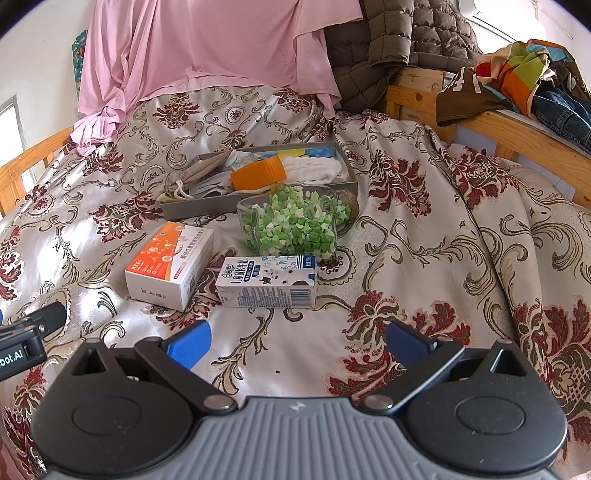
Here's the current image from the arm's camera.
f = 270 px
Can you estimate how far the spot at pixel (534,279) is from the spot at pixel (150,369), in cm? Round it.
Best guess: 30cm.

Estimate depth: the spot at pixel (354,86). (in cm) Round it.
The depth is 75cm.

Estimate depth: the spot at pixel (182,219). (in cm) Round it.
47cm or so.

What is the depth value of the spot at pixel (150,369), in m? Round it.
About 0.07m from the camera.

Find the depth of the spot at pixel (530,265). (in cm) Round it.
I'd estimate 20cm.

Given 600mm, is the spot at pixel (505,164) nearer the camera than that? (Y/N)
Y

